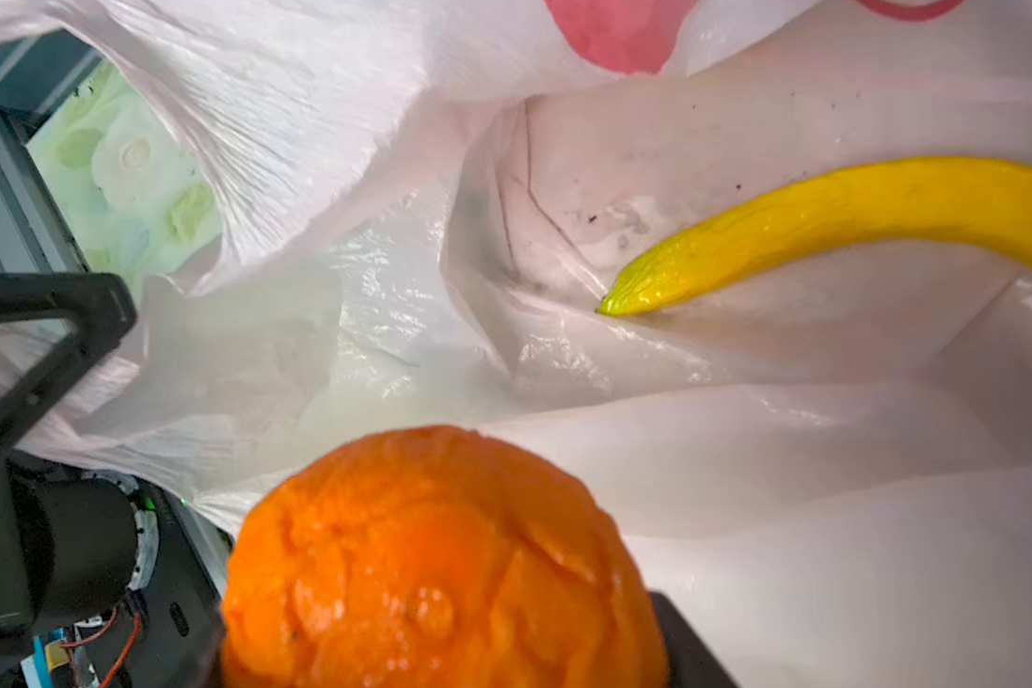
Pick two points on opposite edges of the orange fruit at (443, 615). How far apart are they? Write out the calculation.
True size ≈ 5.2 cm
Endpoints: (224, 615), (654, 615)
Size in the image = 654 − 224 = 430 px
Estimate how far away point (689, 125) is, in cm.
29.0
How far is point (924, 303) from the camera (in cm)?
24.6
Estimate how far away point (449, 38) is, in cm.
15.9
